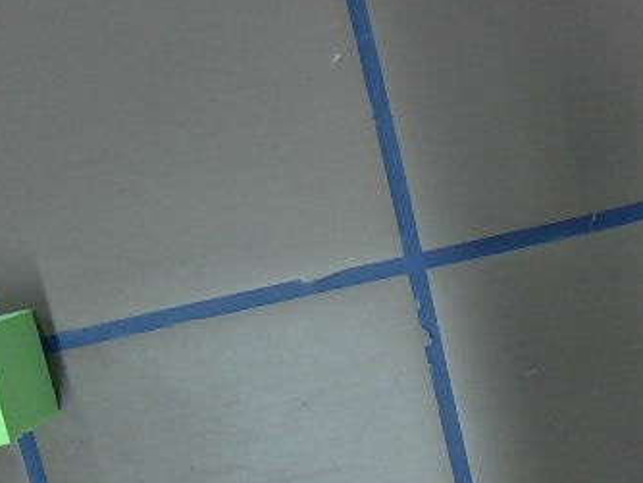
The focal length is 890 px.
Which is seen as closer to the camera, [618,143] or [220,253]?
[618,143]

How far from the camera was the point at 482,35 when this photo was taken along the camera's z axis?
1.549 ft

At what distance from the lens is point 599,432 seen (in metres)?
0.477

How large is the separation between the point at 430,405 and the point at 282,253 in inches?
4.61

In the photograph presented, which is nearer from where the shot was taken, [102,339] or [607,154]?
[607,154]

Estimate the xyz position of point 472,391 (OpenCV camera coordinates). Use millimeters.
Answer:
(83, 83, 485)

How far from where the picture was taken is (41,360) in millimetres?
509

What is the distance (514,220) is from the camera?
47.6cm

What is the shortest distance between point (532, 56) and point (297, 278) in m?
0.172

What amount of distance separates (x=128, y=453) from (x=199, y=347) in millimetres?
75

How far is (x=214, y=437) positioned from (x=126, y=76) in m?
0.202

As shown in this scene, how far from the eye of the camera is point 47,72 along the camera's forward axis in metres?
0.503

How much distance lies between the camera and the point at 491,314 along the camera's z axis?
48.1 centimetres

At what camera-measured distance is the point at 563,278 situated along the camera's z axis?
18.67 inches

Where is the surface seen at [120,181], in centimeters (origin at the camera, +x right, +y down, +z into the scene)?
(-10.7, -3.1, 50.2)

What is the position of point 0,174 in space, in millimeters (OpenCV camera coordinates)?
(-171, -35, 510)

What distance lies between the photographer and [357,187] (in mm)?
486

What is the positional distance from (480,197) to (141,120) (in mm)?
185

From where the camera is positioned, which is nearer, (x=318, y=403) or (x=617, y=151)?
(x=617, y=151)

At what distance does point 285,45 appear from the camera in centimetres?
48.6

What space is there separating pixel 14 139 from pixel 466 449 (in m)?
0.298
